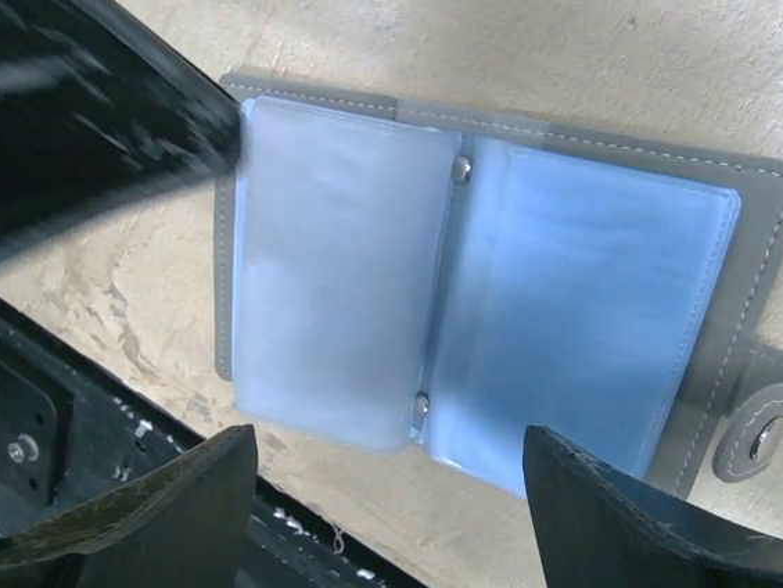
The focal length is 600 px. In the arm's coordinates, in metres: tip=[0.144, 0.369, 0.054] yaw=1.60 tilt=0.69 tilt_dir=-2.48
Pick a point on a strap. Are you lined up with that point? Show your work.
Strap: at (767, 416)
Spot straight below the gripper: (439, 401)
Gap right in the picture ≈ 0.085 m
Gap up in the picture ≈ 0.006 m (measured in the arm's xy plane; from this camera angle, the point appears below the landing spot)
Picture right, in the arm's axes = (cos(yaw), sin(yaw)) = (cos(1.60), sin(1.60)) = (-0.029, 1.000)
Picture up, in the arm's axes = (-sin(yaw), cos(yaw)) = (-1.000, -0.029)
Move = gap right * picture right + gap up * picture up = 0.085 * (-0.029, 1.000) + 0.006 * (-1.000, -0.029) = (-0.008, 0.085) m
Target = tip + move = (0.144, 0.369) + (-0.008, 0.085) = (0.136, 0.454) m
Distance to move = sqrt((-0.008)^2 + 0.085^2) = 0.085 m
Lined up (within 0.02 m)? 0.085 >= 0.02, so no
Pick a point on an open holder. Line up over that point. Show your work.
Open holder: at (491, 305)
Spot straight below the gripper: (439, 401)
Gap right in the picture ≈ 0.015 m
Gap up in the picture ≈ 0.031 m
Picture right, in the arm's axes = (cos(yaw), sin(yaw)) = (cos(1.60), sin(1.60)) = (-0.029, 1.000)
Picture up, in the arm's axes = (-sin(yaw), cos(yaw)) = (-1.000, -0.029)
Move = gap right * picture right + gap up * picture up = 0.015 * (-0.029, 1.000) + 0.031 * (-1.000, -0.029) = (-0.031, 0.014) m
Target = tip + move = (0.144, 0.369) + (-0.031, 0.014) = (0.113, 0.383) m
Distance to move = sqrt((-0.031)^2 + 0.014^2) = 0.034 m
Lined up before the move (within 0.02 m)? 0.034 >= 0.02, so no
